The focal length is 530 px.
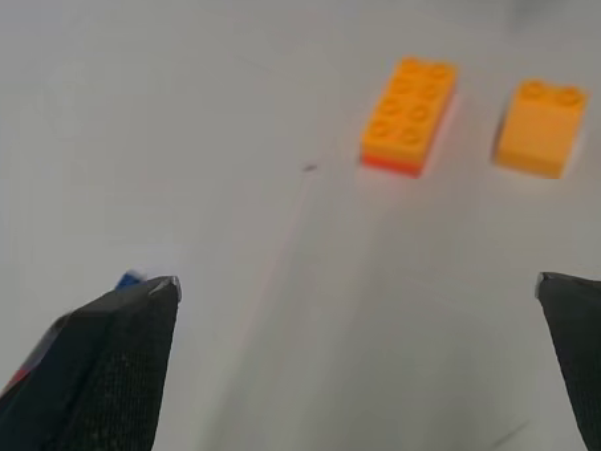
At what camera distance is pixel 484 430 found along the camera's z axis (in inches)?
6.90

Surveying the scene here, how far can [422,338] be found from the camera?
0.201m

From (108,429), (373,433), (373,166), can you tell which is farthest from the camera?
(373,166)

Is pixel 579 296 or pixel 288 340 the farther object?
pixel 288 340

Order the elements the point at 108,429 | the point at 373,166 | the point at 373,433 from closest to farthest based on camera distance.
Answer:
the point at 108,429
the point at 373,433
the point at 373,166

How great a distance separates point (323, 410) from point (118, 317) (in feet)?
0.429

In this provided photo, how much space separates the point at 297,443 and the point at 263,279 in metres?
0.072

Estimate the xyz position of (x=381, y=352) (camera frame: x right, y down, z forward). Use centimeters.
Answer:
(3.1, 5.0, 20.0)

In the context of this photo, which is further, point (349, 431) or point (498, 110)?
point (498, 110)

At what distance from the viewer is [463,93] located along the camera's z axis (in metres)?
0.276

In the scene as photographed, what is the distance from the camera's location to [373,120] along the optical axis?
0.251 m

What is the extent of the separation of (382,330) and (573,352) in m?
0.121

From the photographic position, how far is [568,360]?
0.090 m

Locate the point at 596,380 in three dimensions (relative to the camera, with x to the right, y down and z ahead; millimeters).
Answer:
(47, 25, 80)

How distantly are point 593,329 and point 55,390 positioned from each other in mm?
79

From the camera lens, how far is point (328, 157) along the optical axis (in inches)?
10.43

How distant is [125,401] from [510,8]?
1.048 feet

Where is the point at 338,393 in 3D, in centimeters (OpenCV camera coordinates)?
(1.4, 6.3, 19.3)

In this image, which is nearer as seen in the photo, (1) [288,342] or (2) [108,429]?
(2) [108,429]

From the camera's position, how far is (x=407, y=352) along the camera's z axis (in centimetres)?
19.9

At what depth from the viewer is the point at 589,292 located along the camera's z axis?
0.084 meters

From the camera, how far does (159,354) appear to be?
92 mm
